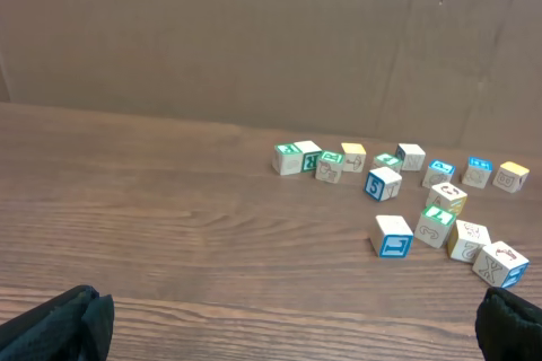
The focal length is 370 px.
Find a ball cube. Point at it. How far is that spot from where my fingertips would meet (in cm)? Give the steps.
Where the fingertips would meet: at (277, 307), depth ~ 9.5 cm
Ball cube: at (501, 263), depth ~ 33.4 cm
Ahead = object depth - fingertip depth = 33.4 - 9.5 = 23.9 cm
Right of the fingertips ~ 20.4 cm
Down from the fingertips ~ 4.5 cm
Total distance = sqrt(ahead**2 + right**2 + down**2) = sqrt(23.9**2 + 20.4**2 + 4.5**2) = 31.7 cm
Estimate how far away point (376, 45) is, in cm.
56.0
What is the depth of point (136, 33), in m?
0.578
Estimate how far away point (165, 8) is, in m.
0.556
